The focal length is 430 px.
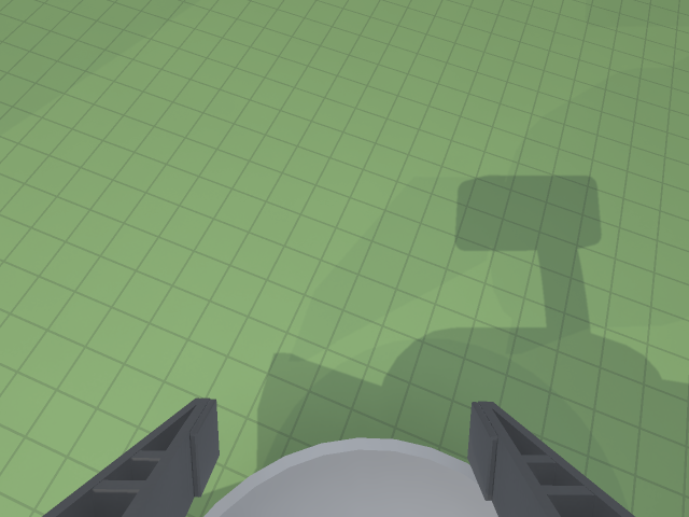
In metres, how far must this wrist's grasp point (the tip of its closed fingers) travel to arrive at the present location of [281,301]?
0.060

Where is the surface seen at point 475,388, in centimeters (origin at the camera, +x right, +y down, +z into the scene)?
(4.6, 4.6, 15.2)

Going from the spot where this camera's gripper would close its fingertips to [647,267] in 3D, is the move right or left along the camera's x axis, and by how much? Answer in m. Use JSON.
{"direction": "right", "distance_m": 0.124}

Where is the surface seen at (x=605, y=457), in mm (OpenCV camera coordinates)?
(88, 67, 145)

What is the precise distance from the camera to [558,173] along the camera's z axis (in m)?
0.193

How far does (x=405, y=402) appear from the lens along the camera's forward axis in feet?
0.489

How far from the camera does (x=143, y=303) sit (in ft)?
0.524

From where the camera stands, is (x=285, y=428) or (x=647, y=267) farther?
(x=647, y=267)

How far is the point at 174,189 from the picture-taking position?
0.593ft

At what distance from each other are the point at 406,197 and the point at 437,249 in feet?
0.088

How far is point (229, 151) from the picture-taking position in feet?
0.624

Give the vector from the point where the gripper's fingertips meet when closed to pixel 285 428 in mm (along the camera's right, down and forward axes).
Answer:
(-19, 11, 29)

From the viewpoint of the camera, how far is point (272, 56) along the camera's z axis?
0.216 meters

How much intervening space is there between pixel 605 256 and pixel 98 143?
221mm

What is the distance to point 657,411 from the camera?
0.152 metres

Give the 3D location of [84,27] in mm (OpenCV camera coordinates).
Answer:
(-132, -117, 218)

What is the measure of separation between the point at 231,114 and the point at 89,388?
0.127 meters

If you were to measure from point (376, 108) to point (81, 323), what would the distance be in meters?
0.154

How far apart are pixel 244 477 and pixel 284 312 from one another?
5.6 cm

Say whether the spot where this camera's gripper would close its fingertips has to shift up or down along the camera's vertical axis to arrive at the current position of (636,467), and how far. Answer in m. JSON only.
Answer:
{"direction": "down", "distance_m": 0.024}

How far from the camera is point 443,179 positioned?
0.621 feet

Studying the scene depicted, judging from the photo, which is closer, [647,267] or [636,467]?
[636,467]

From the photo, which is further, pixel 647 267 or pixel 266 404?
pixel 647 267

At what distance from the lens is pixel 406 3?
0.237m

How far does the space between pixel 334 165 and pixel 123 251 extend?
3.66 inches
